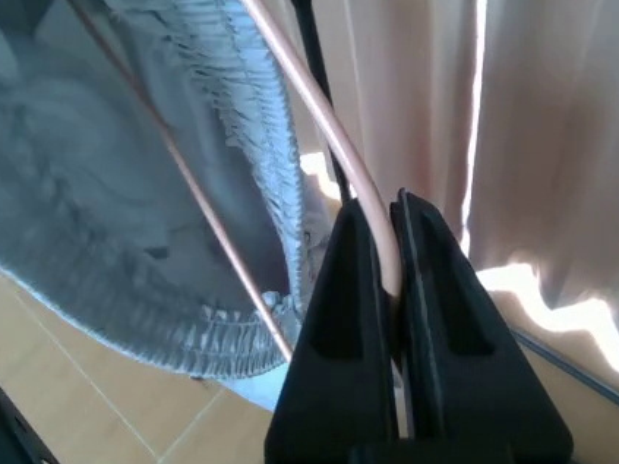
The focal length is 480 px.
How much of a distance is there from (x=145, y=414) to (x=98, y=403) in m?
0.154

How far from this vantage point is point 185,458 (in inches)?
47.50

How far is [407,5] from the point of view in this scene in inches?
25.42

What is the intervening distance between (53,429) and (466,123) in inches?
51.86

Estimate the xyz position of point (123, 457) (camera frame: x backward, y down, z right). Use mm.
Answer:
(-1252, 575, -470)

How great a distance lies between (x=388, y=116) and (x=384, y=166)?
6.92 inches

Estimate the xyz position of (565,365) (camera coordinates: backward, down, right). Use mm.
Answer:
(-987, 291, 558)

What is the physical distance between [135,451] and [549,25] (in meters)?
1.298

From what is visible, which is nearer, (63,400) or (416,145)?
(416,145)

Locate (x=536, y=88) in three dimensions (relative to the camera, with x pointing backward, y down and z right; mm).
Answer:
(-634, -200, 316)

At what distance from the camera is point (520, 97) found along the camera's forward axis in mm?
661

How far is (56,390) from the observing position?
4.611 feet

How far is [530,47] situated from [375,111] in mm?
353

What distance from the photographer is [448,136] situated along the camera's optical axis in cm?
82.3

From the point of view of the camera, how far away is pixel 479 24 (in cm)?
60.6

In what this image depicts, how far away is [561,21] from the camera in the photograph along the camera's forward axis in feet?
1.768

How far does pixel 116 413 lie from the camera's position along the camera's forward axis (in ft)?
4.319

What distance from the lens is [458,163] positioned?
86.8 cm

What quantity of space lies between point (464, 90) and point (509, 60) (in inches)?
3.78
